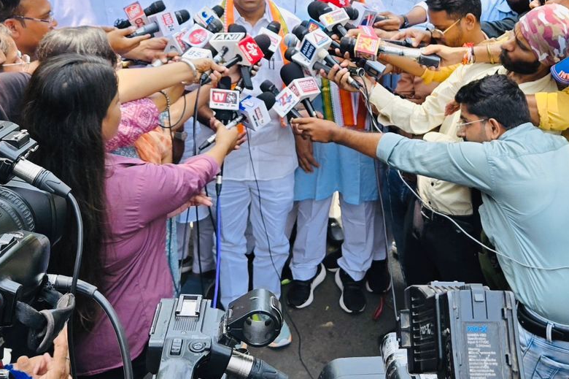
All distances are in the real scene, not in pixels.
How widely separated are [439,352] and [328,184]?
2.44 m

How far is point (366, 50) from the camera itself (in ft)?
10.5

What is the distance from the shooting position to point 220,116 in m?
3.09

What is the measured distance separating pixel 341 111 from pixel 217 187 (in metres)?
1.15

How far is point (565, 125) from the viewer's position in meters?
2.97

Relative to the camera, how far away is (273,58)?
369 cm

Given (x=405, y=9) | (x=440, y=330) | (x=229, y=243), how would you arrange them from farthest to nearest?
1. (x=405, y=9)
2. (x=229, y=243)
3. (x=440, y=330)

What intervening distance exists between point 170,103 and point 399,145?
95 cm

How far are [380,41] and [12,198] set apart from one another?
2.19 m

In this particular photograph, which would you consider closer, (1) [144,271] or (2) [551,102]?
(1) [144,271]

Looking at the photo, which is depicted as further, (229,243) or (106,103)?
(229,243)

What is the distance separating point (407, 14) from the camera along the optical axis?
458 cm

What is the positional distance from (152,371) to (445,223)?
1951mm

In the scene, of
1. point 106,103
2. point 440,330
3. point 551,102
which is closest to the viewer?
point 440,330

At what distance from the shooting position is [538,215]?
2.45 m

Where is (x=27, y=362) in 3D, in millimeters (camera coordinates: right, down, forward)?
(-718, 480, 2199)

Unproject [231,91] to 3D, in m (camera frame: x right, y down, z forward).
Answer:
(-0.21, -0.40, 2.99)

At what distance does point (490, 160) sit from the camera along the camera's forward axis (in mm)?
2488

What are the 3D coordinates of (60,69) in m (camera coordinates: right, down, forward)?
(-0.63, -0.34, 2.12)

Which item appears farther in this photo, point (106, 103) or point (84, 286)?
point (106, 103)

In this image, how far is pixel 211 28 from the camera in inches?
132

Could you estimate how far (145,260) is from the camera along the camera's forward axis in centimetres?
239

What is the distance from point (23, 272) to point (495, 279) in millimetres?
2249
